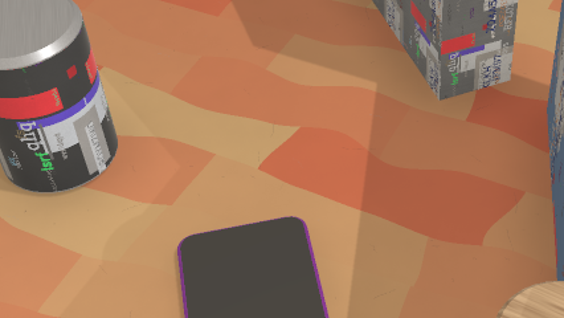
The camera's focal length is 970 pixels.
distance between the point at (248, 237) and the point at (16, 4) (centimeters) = 19.5
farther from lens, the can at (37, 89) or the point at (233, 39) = point at (233, 39)
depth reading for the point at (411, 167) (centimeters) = 62.0
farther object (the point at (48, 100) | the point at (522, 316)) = point at (48, 100)
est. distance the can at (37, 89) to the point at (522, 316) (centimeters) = 32.4
